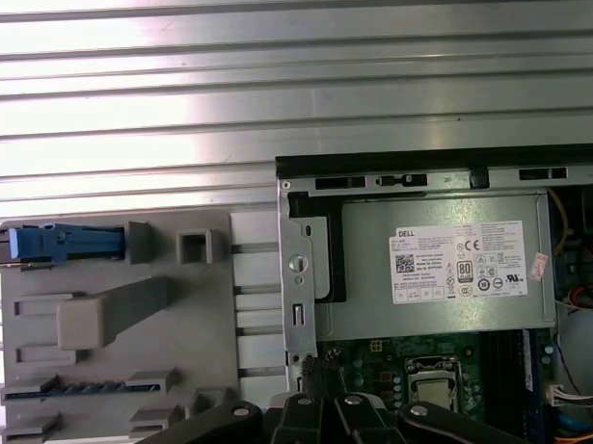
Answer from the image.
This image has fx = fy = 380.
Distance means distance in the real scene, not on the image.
* **Distance (the point at [172, 349], the point at [510, 311]):** 288 millimetres
* **the point at [69, 369] distance to camera:** 355 millimetres
* **distance camera to the point at [325, 89]:** 376 millimetres
* **viewer distance to the point at [36, 239]:** 215 millimetres
* **the point at [318, 7] ↔ the point at [336, 6] distance:** 18 millimetres
* **more distant of the point at [510, 311] / the point at [172, 349]:** The point at [172, 349]
